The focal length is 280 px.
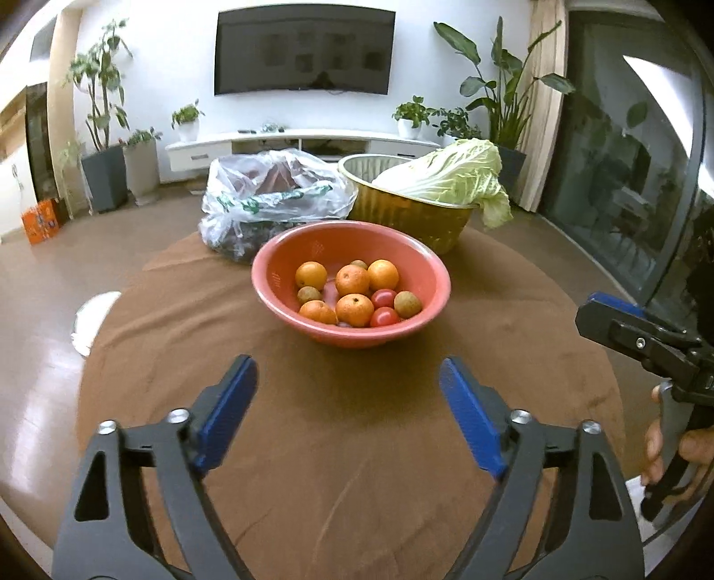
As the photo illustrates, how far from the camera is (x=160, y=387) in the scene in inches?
8.46

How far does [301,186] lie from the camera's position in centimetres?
47.8

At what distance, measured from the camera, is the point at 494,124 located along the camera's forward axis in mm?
1984

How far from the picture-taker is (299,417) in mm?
223

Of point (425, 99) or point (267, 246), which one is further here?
point (425, 99)

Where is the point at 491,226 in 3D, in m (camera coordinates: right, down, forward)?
(0.219, -0.101, 0.402)

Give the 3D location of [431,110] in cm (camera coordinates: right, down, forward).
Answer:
(63.7, -150.5, 190.7)

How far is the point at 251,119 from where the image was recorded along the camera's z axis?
172.1 centimetres

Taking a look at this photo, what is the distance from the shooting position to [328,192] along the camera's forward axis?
38.7 cm

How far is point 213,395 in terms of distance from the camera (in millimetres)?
79

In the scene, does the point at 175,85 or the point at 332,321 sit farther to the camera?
the point at 175,85

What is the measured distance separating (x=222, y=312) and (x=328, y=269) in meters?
0.15

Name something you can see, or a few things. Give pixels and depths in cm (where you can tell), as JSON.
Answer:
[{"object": "clear plastic bag", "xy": [268, 192]}, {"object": "napa cabbage", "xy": [451, 176], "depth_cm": 38.1}, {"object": "gold basin", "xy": [402, 210], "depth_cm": 39.5}, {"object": "pink bowl", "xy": [277, 279], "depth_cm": 31.3}]

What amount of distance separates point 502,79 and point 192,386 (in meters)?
2.95

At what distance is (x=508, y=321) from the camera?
350 mm

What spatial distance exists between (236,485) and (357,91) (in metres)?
2.32

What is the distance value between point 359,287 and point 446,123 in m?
2.34

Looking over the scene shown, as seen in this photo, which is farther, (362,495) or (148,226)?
(148,226)
